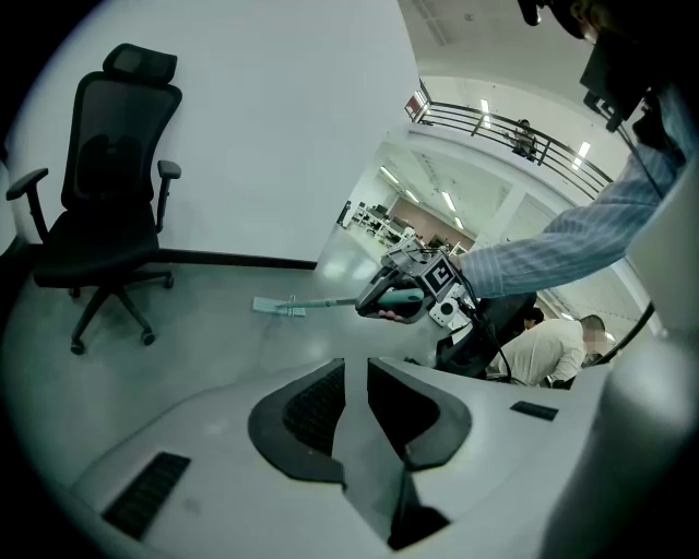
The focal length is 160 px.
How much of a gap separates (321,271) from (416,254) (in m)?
1.568

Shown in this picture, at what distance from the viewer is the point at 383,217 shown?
5.520 metres

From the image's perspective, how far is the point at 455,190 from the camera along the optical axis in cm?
354.1

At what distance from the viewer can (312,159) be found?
3.179 feet

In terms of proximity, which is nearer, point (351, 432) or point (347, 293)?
point (351, 432)

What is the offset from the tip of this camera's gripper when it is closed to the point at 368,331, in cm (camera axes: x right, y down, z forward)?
(14.3, 40.9, 130.6)

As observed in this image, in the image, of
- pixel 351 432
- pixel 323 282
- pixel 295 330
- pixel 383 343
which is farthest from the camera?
pixel 323 282

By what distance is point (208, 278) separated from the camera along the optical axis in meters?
0.888

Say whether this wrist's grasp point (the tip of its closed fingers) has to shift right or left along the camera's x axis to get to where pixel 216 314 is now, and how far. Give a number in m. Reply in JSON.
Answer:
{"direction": "left", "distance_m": 0.759}

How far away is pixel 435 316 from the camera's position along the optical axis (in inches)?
84.98

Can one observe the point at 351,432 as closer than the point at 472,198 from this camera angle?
Yes

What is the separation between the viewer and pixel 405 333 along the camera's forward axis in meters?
1.707

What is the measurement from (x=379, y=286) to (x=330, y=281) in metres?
1.476

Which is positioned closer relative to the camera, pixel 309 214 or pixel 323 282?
pixel 309 214

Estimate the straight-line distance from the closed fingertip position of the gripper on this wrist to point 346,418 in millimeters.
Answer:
878

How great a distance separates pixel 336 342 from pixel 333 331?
3.80 inches

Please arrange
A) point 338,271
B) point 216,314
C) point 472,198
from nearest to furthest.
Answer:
point 216,314
point 338,271
point 472,198

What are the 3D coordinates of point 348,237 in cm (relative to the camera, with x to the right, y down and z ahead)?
(-6.2, -103.0, 397.1)

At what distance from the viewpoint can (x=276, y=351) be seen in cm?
81.9

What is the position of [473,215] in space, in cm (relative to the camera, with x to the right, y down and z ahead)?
(360.1, -188.6, 404.9)

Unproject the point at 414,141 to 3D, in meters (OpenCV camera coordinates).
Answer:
(1.245, -2.736, 2.584)

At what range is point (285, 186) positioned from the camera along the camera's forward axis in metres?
0.992

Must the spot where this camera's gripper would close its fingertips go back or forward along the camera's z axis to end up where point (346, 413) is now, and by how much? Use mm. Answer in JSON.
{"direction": "forward", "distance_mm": 607}

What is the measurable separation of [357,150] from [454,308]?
2168 millimetres

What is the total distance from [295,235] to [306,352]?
916mm

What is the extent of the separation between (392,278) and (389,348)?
122.6 cm

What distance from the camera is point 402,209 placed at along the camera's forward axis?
5.918m
